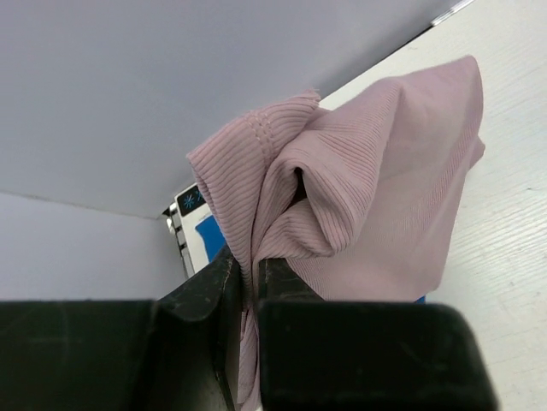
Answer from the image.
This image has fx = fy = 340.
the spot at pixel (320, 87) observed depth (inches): 16.2
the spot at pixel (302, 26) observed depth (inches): 12.6
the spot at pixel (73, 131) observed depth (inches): 13.0
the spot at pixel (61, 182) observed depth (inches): 15.3
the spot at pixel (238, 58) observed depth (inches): 12.9
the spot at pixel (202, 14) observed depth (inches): 10.8
